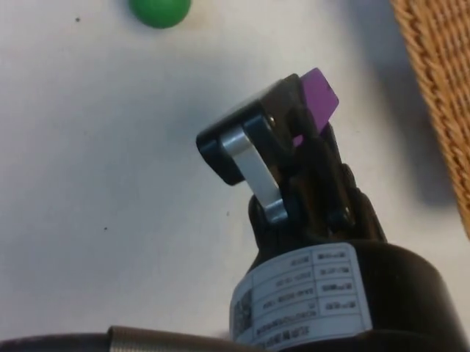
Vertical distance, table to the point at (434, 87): 66 mm
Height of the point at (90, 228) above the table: 0 mm
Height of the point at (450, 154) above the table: 62 mm
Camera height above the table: 338 mm
